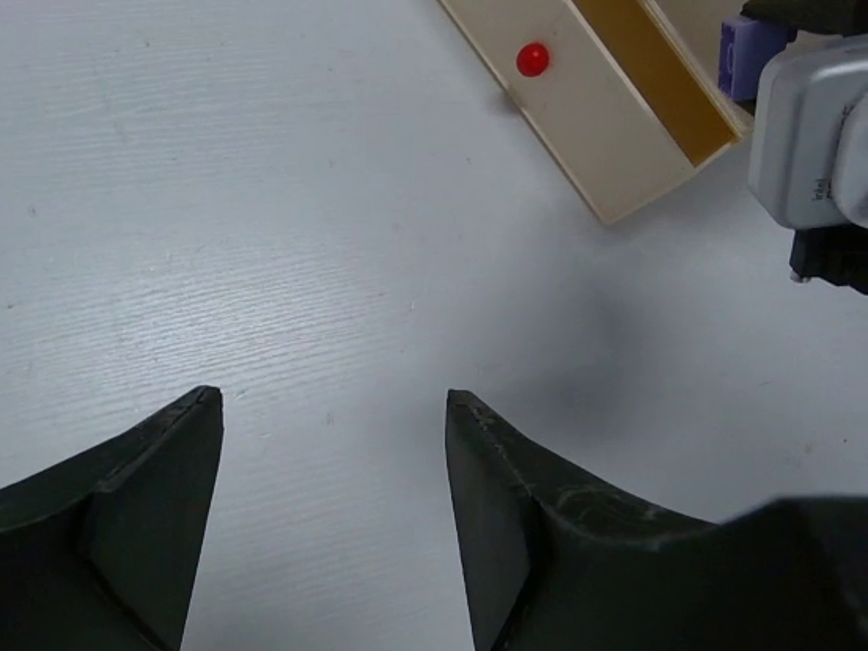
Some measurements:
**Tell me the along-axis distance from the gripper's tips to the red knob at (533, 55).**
281 millimeters

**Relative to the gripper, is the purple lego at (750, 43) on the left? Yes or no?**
no

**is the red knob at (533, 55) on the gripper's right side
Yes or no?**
yes

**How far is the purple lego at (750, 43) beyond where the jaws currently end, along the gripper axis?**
182 millimeters

